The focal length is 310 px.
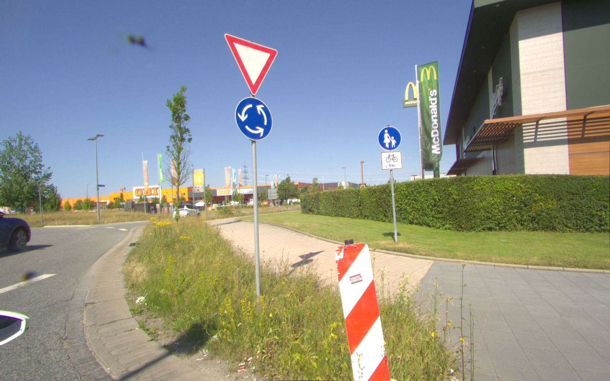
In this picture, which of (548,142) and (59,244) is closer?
(59,244)

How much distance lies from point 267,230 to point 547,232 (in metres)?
9.31

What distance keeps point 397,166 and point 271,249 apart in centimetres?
383

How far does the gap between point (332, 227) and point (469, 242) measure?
5839 mm

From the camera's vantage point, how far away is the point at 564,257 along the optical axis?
5918 millimetres

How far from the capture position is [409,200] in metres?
12.1

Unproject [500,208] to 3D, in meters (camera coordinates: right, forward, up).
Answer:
(5.77, 9.21, -0.33)

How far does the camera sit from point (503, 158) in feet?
58.3

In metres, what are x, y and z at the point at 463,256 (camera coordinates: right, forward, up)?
(3.22, 6.36, -1.18)

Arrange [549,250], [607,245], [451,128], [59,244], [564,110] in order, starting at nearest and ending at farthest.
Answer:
[549,250] → [607,245] → [59,244] → [564,110] → [451,128]

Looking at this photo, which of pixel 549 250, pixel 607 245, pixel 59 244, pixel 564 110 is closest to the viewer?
pixel 549 250

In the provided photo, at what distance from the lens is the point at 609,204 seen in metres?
8.10

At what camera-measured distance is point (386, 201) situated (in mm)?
13627

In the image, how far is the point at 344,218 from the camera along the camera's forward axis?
55.8ft

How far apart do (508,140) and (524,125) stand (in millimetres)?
2908

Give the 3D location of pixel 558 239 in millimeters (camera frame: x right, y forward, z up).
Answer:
(6235, 7678, -1024)

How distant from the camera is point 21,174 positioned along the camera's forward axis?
3935 cm

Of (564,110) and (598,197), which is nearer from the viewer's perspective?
(598,197)

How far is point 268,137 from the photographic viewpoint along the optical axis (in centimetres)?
459

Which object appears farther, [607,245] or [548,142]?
[548,142]

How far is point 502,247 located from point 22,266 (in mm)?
10787

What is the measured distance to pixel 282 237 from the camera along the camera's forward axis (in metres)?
10.6

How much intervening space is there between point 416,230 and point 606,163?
352 inches
